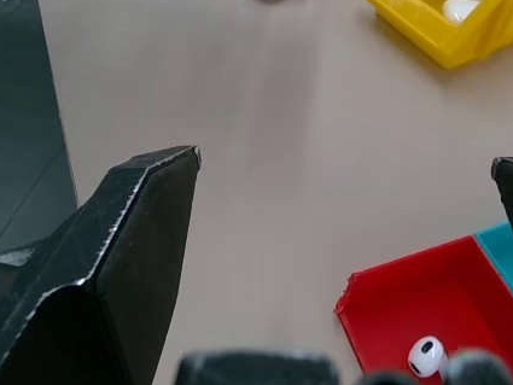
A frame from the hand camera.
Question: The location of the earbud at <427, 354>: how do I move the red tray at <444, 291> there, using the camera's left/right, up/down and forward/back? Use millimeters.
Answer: Left: 15 millimeters, then down: 19 millimeters, then back: 29 millimeters.

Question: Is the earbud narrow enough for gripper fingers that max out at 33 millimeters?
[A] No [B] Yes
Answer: B

